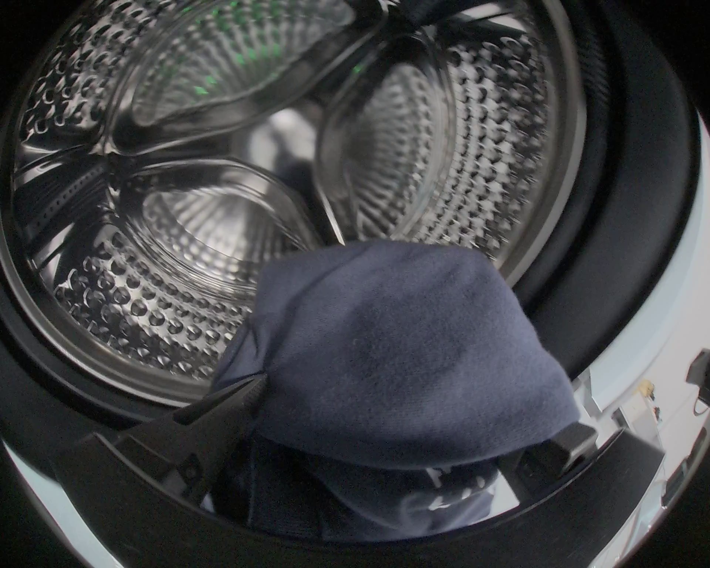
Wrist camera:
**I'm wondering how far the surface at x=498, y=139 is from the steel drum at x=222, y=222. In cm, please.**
The Euclidean distance from the steel drum at x=222, y=222 to the surface at x=498, y=139 measures 38.2 centimeters.

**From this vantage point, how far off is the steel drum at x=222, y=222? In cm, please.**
The steel drum at x=222, y=222 lies at roughly 22.3 centimeters from the camera.

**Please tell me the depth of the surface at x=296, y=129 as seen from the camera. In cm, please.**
From where the picture was taken, the surface at x=296, y=129 is about 17.4 centimeters away.

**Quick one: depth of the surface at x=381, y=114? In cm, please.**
From where the picture was taken, the surface at x=381, y=114 is about 20.0 centimeters away.

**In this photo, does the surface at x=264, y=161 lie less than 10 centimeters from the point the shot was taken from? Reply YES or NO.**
NO

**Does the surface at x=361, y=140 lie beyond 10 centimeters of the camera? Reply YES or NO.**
YES

